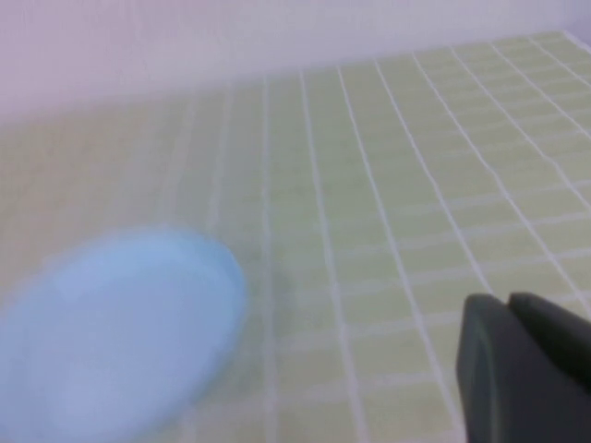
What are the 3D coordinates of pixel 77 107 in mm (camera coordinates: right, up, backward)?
(-286, 167, -745)

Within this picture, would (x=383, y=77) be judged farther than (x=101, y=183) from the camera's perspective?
Yes

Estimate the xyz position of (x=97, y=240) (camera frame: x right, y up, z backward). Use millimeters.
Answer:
(-168, -6, -481)

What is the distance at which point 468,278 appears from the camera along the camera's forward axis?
1.285ft

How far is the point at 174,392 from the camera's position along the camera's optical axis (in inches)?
13.06

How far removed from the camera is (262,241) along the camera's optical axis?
46.3 centimetres

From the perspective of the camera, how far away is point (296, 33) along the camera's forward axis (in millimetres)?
723

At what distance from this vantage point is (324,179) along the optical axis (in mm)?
529

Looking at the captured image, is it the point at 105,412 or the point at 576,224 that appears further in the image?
the point at 576,224

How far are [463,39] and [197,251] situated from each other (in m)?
0.519

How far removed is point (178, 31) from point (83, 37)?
0.381ft

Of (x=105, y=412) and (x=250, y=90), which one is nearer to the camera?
(x=105, y=412)

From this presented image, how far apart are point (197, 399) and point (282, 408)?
0.055 m

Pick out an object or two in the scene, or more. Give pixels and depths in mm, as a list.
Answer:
- blue plate (110, 341): 393 mm

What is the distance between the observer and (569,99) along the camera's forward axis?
596 mm

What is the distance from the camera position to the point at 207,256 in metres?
0.443

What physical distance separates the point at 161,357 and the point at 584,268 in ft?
0.955

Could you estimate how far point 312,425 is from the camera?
12.44 inches
